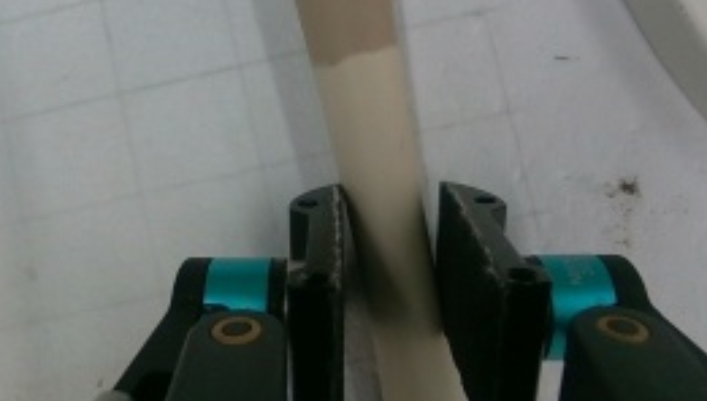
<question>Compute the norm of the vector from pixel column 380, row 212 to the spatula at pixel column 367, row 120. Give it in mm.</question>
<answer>15 mm</answer>
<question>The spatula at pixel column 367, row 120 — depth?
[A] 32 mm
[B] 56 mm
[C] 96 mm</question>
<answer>[C] 96 mm</answer>
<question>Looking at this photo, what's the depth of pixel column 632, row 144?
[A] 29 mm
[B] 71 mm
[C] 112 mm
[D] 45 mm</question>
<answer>[C] 112 mm</answer>
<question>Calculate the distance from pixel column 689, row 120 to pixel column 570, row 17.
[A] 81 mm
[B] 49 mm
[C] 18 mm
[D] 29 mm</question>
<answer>[D] 29 mm</answer>
